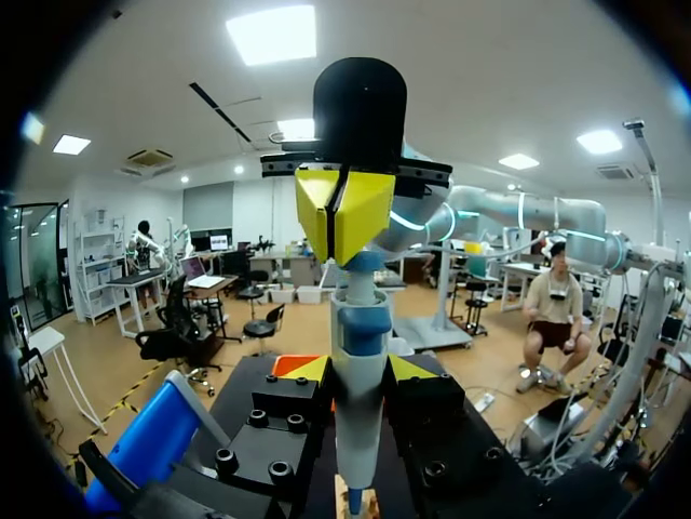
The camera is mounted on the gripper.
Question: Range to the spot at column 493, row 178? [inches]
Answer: The camera sees the spot at column 493, row 178 at a depth of 169.0 inches.

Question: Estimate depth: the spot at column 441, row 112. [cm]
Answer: The spot at column 441, row 112 appears at a camera distance of 209.7 centimeters.

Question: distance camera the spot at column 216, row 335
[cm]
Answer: Relative to the camera, the spot at column 216, row 335 sits at a depth of 228.7 centimeters.

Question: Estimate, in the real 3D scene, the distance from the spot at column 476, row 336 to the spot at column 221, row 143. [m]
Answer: Going straight from the spot at column 476, row 336 to the spot at column 221, row 143 covers 4.508 meters.

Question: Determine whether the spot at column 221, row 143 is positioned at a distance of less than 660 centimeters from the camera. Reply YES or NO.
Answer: YES

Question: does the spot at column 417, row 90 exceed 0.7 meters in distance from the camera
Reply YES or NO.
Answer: YES

